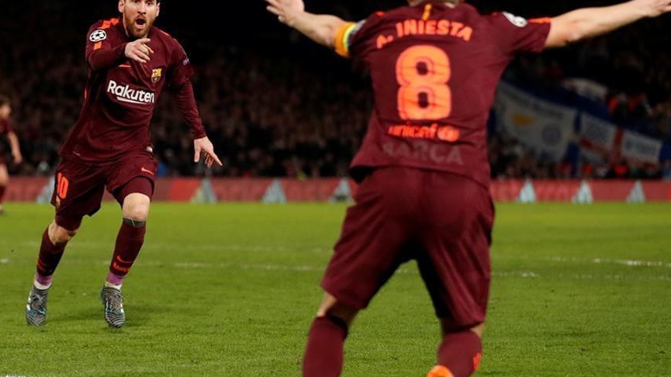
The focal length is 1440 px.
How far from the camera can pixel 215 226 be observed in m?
24.9

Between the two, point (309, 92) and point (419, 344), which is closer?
point (419, 344)

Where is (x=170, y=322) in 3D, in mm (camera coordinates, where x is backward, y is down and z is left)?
(-10440, 974, 1203)

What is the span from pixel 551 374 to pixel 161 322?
11.9ft

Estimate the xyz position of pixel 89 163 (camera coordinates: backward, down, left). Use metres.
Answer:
(-10.29, -0.18, 1.77)

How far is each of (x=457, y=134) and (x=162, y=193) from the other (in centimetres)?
3333

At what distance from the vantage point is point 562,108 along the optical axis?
4411cm

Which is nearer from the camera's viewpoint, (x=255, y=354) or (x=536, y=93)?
(x=255, y=354)

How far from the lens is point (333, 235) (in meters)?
22.4

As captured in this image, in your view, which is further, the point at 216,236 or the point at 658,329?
the point at 216,236

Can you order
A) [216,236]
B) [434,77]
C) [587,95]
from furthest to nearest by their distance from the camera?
1. [587,95]
2. [216,236]
3. [434,77]

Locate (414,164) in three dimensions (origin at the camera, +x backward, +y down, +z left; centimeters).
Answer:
(-564, -10, -31)

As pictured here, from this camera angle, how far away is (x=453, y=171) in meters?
5.67

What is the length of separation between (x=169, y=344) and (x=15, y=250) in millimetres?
10096

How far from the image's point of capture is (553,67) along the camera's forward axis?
48.8 m

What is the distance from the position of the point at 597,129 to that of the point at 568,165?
1.39 m

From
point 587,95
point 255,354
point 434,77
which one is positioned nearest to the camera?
point 434,77

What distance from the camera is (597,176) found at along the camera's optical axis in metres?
42.4

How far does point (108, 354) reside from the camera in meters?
8.53

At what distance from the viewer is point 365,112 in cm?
4734

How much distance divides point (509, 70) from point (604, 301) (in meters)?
36.4

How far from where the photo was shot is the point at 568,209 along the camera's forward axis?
3293cm

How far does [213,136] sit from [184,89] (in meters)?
32.1
